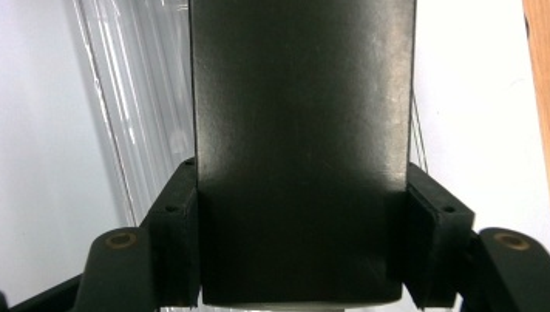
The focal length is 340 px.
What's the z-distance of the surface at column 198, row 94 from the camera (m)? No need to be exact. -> about 0.08 m
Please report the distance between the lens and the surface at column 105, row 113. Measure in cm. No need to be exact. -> about 21 cm
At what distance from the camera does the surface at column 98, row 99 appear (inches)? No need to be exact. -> about 8 in
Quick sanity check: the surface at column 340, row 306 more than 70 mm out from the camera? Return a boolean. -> true
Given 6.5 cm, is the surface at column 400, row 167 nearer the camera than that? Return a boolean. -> false
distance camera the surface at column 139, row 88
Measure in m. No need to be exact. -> about 0.21 m
